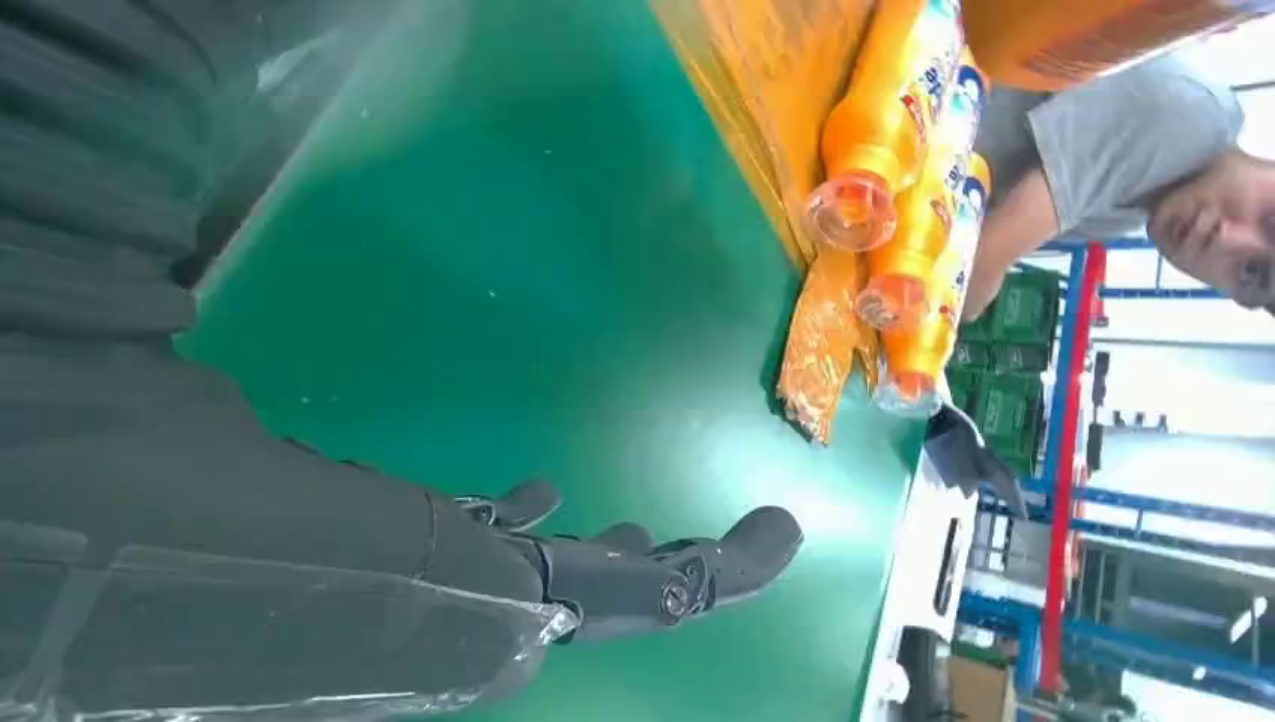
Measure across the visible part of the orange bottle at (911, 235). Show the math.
Physical span ≈ 22.4 cm
Edges: (887, 328), (952, 83)
Span in the image = √((952 − 887)² + (328 − 83)²) = 253 px
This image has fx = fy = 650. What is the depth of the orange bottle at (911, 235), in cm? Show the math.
Distance = focal length × physical span / span in the image = 650 × 22.4 / 253 = 57.5 cm
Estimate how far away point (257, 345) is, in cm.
19.2
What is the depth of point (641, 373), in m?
0.352
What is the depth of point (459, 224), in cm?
24.7
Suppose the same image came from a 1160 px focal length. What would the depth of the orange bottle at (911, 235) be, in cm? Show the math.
Distance = focal length × physical span / span in the image = 1160 × 22.4 / 253 = 102.7 cm
